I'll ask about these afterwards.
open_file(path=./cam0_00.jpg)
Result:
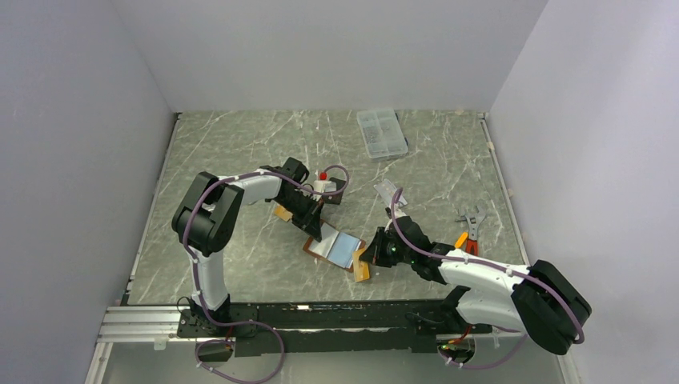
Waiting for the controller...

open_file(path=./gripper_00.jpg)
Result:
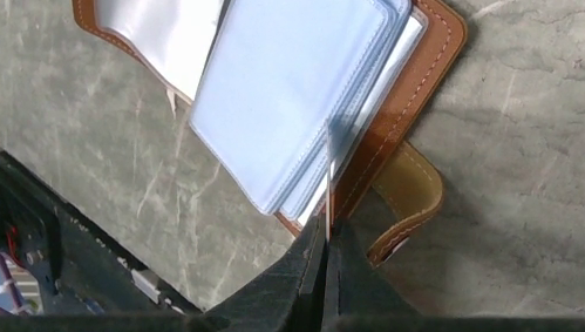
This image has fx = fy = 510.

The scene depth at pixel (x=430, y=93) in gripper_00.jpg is 6 inches.
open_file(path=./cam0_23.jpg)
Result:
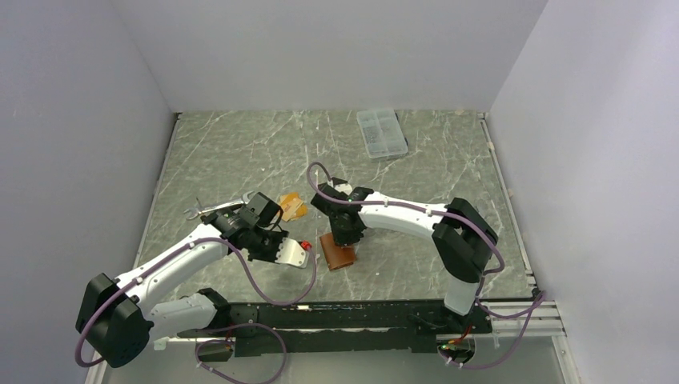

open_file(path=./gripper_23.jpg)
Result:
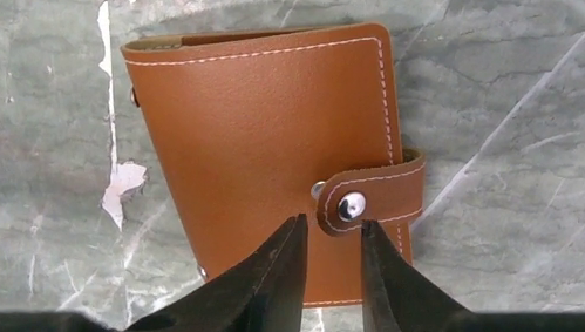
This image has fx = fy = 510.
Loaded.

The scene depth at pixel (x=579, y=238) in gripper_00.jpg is 5 inches.
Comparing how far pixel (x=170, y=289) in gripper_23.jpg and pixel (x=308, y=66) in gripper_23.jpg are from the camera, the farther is pixel (x=170, y=289) in gripper_23.jpg.
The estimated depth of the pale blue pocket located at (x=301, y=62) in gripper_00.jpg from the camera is 7 inches.
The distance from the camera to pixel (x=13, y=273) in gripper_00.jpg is 20 inches.
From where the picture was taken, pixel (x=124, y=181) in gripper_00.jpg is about 12 inches away.
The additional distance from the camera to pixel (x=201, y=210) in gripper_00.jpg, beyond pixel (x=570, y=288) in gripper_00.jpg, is 5 inches.
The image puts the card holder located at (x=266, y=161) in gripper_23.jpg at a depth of 6 inches.
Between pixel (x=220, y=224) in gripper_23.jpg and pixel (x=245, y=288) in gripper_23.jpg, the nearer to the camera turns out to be pixel (x=245, y=288) in gripper_23.jpg.
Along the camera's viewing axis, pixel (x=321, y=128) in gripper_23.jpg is 6 inches out.
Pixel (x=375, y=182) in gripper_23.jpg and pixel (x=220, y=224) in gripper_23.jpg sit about 2 inches from each other.
